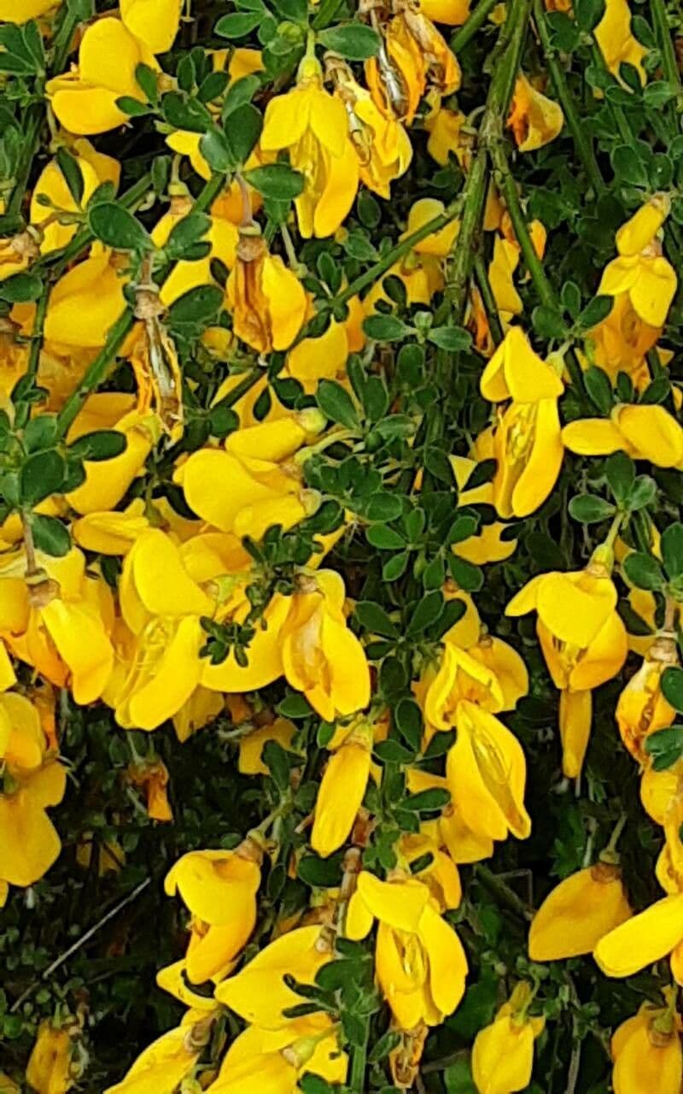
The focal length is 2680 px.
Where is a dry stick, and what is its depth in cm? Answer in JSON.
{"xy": [82, 941], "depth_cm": 44.4}
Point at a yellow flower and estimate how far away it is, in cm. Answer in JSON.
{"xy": [575, 644], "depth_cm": 33.2}
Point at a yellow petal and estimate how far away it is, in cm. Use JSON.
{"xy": [578, 914], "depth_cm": 36.9}
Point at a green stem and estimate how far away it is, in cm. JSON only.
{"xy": [123, 331], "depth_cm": 32.8}
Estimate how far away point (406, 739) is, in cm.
33.7
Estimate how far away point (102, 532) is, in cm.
33.6
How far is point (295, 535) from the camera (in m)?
0.33
